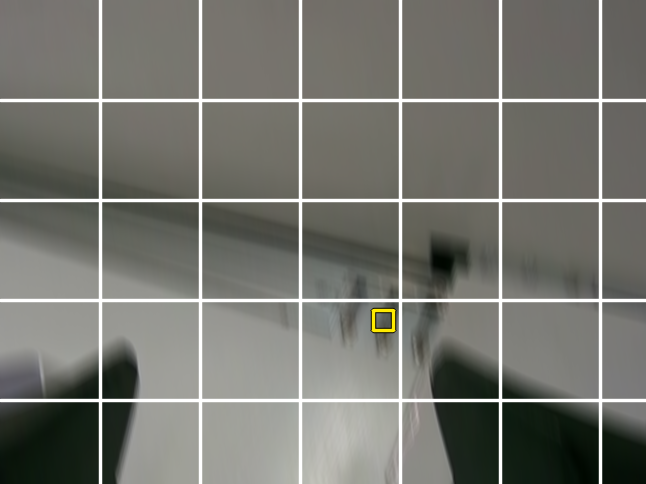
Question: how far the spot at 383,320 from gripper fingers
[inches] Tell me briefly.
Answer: 10.0 inches, roughly.

